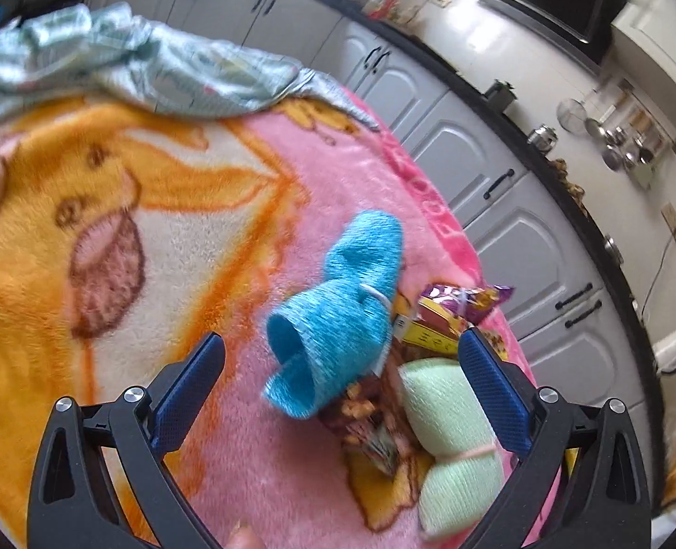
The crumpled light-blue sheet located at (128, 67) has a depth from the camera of 6.8 in.
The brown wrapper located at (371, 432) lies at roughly 4.9 in from the camera.
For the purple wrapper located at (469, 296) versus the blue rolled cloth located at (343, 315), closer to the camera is the blue rolled cloth.
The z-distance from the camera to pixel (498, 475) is 5.7 in.
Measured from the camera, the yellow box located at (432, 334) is 8.0 in away.
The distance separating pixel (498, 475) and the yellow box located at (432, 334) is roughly 4.9 in.
